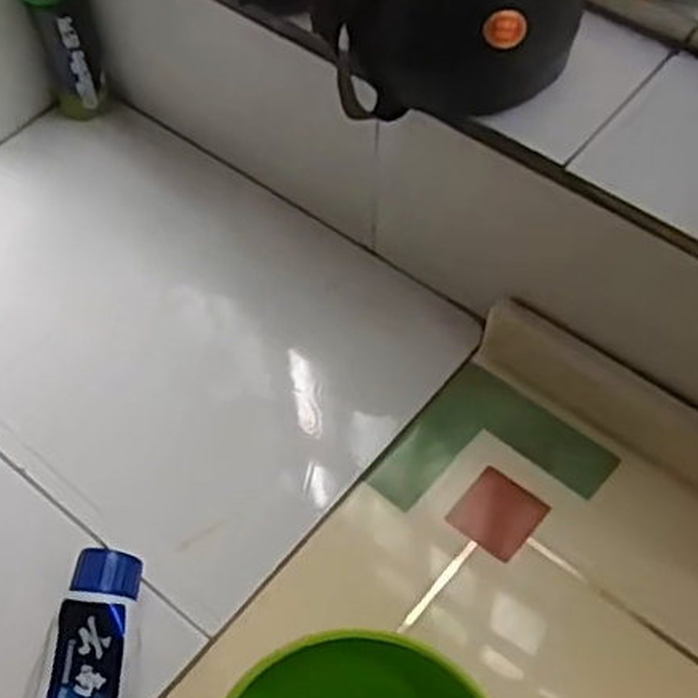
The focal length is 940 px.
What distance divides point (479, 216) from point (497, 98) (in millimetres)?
102

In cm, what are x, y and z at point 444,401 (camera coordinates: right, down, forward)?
(5.1, 3.0, 51.4)

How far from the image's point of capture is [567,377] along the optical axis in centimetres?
49.9

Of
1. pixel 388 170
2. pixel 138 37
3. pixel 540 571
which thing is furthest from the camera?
pixel 138 37

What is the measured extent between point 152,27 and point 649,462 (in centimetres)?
39.9

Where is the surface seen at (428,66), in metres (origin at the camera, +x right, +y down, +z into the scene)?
(0.035, -0.125, 0.436)

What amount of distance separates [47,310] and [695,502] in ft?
1.288

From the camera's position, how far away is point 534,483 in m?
0.482

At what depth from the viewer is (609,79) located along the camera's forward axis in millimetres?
475

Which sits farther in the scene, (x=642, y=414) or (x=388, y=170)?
(x=388, y=170)

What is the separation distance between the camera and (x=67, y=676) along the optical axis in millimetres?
414

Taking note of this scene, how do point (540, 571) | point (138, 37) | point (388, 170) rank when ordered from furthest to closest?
point (138, 37), point (388, 170), point (540, 571)

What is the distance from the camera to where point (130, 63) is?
626 millimetres

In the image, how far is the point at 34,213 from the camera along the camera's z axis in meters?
0.592

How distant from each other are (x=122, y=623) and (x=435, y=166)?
299mm

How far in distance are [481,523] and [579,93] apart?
0.215 metres

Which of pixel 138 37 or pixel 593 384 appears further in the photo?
pixel 138 37

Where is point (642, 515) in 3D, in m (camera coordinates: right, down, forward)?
(0.146, 0.084, 0.475)

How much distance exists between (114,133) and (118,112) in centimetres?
2.1

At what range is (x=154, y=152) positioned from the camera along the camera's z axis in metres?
0.635

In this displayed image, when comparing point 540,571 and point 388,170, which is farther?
point 388,170

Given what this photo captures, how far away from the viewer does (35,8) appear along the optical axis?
58.6cm

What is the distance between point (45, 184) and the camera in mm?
601
